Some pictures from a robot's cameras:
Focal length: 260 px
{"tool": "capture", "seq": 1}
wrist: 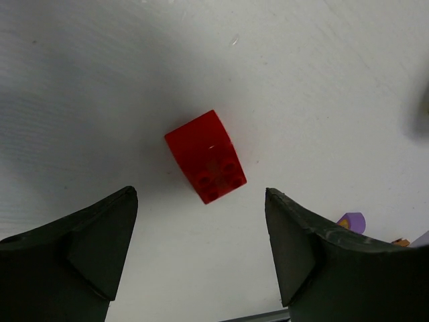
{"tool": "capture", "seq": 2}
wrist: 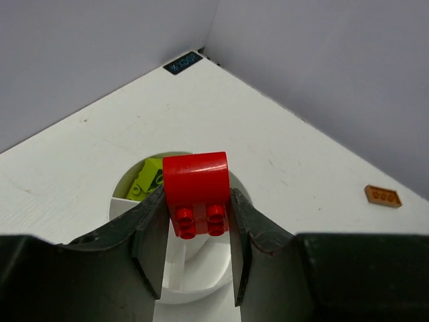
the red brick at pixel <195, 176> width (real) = 3 centimeters.
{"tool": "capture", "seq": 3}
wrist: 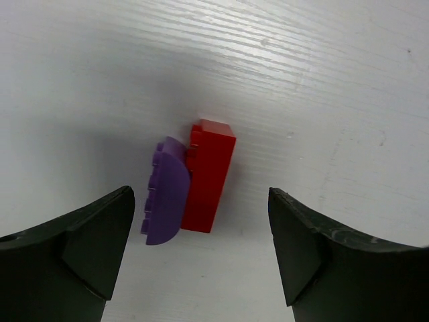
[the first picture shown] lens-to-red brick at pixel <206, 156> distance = 14 centimeters.
